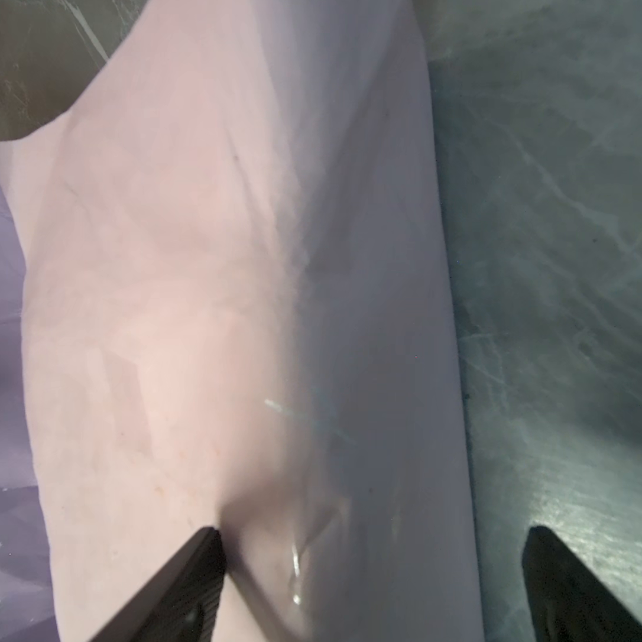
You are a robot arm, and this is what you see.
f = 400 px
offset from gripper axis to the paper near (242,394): Left by 28mm / up by 33mm
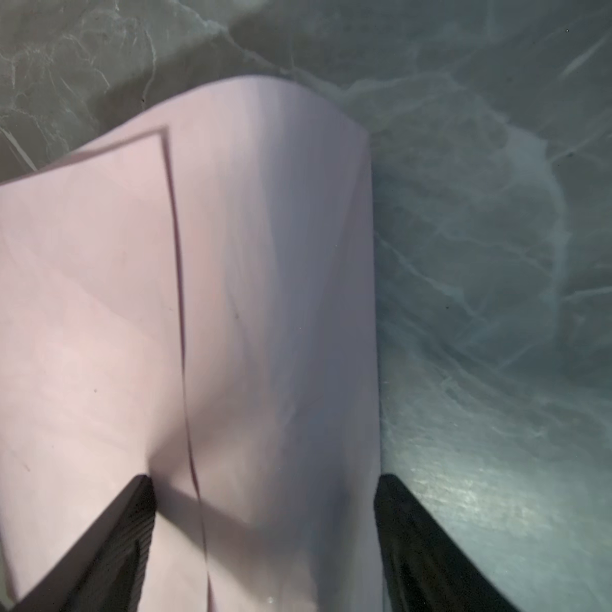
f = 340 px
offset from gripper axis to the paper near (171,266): Left by 21mm / up by 57mm
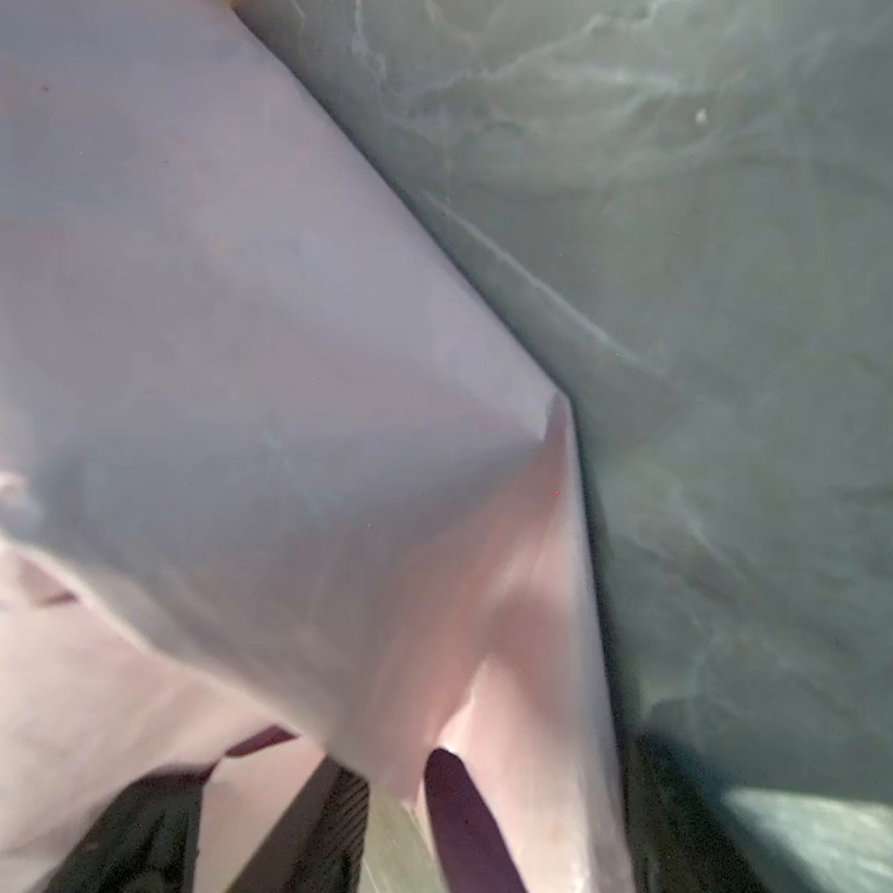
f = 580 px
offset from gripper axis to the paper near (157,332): Left by 41mm / up by 66mm
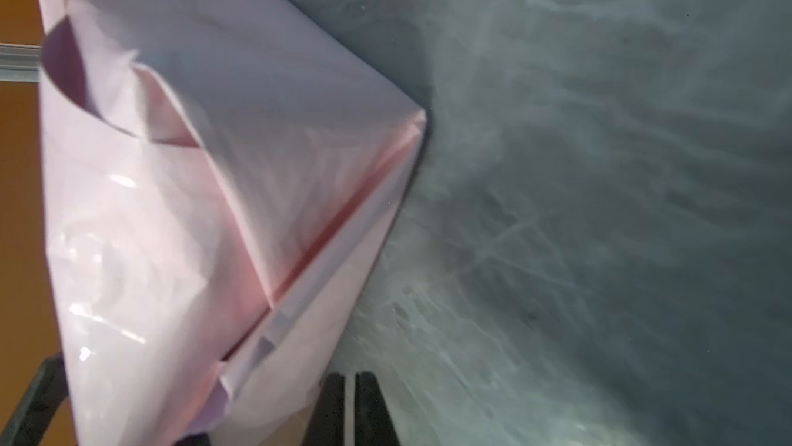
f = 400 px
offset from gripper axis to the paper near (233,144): Left by 21mm / up by 57mm
